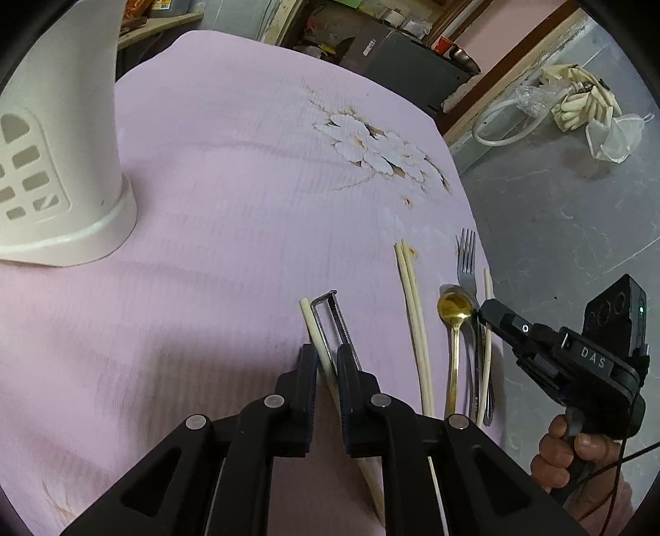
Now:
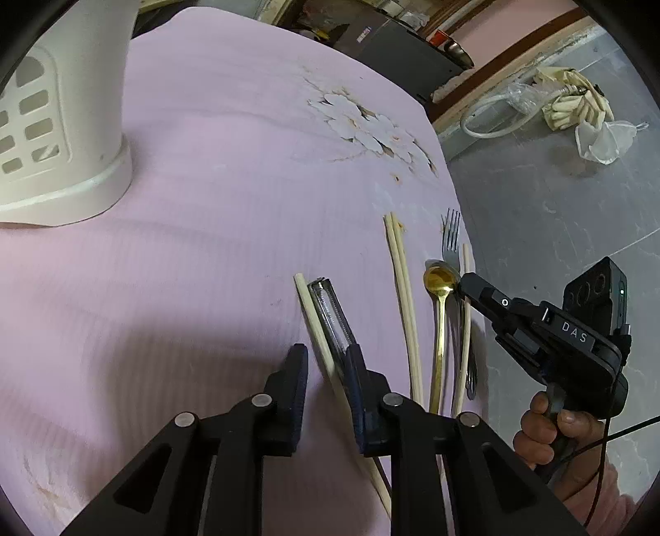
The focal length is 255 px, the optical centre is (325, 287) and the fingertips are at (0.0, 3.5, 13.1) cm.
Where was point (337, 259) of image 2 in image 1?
[345, 295]
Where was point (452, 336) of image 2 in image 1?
[468, 365]
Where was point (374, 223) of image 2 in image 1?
[384, 252]
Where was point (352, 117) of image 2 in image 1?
[360, 137]
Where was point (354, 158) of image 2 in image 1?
[362, 184]
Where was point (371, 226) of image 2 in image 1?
[381, 256]
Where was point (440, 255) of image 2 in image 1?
[455, 279]
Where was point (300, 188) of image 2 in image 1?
[306, 221]
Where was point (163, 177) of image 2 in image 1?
[167, 216]
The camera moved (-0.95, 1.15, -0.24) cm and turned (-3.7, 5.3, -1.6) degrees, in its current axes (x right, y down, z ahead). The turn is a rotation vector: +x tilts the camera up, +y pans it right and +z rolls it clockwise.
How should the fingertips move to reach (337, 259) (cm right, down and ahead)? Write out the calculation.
Same point in image 1: (345, 295)
Lens distortion: small
Without the rotation = (345, 295) rotated by (3.7, -5.3, 1.6) degrees = (321, 279)
Disparity in y = 279 - 259 = 20 px
Pixels from centre = 279 - 287 = -8 px
Depth = (focal length * move down - pixels from centre * move ahead) / disparity = (255 * 1.15 - (-8) * (-0.24)) / 20 = (293.25 - 1.92) / 20 = 291.33 / 20 = 14.6 cm
Right of the camera = (x - centre x) * depth / focal length = (337 - 325) * 14.6 / 255 = 0.7 cm
Down from the camera = (y - centre y) * depth / focal length = (259 - 287) * 14.6 / 255 = -1.6 cm
From the fingertips = (right, down, depth) - fingertips = (0.7, -1.6, 14.6) - (0.0, 3.5, 13.1) = (0.7, -5.1, 1.5) cm
Between the fingers? no
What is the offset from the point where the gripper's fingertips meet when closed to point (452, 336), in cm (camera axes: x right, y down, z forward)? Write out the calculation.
Same point in image 1: (468, 365)
Lens distortion: too large to triangulate
Estimated depth ≈ 18.8 cm
Right of the camera ≈ 10.4 cm
Down from the camera ≈ 4.0 cm
From the fingertips = (right, down, depth) - fingertips = (10.4, 4.0, 18.8) - (0.0, 3.5, 13.1) = (10.4, 0.5, 5.7) cm
Between the fingers? no
